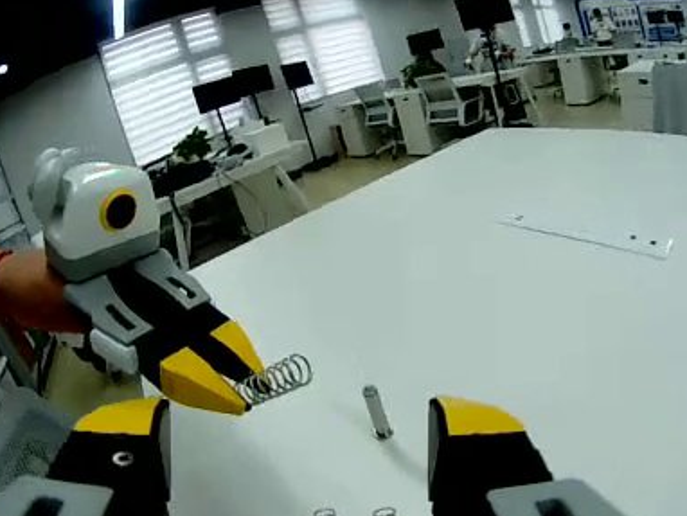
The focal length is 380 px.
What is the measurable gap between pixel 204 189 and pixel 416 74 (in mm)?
2861

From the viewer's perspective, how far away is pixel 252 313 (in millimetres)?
554

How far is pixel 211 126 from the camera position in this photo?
4338 millimetres

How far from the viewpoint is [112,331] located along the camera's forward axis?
0.592 ft

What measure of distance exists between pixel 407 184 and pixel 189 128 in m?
4.122

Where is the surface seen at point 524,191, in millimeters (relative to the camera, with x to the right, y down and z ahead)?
(348, -119, 659)

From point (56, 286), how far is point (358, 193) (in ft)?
2.641

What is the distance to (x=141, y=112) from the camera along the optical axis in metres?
3.859

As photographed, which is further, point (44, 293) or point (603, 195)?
point (603, 195)

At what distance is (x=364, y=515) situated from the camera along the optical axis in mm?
234

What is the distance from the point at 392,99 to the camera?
413.8 centimetres

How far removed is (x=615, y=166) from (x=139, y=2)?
4749 mm

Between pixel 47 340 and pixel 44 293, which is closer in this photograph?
pixel 44 293

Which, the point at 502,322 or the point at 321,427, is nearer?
the point at 321,427

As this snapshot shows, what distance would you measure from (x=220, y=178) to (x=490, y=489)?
7.417 feet

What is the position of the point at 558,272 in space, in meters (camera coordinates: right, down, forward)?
(0.268, 0.023, 0.418)

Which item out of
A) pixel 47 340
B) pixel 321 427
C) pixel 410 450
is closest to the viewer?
pixel 410 450

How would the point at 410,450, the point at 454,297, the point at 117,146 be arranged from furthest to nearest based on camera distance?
the point at 117,146 → the point at 454,297 → the point at 410,450

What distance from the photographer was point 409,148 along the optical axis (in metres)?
4.113

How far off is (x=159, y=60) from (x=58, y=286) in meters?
4.810

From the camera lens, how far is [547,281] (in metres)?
0.412

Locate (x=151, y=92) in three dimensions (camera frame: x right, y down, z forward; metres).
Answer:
(-2.304, -2.001, 3.866)

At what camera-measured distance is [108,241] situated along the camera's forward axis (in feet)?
0.670
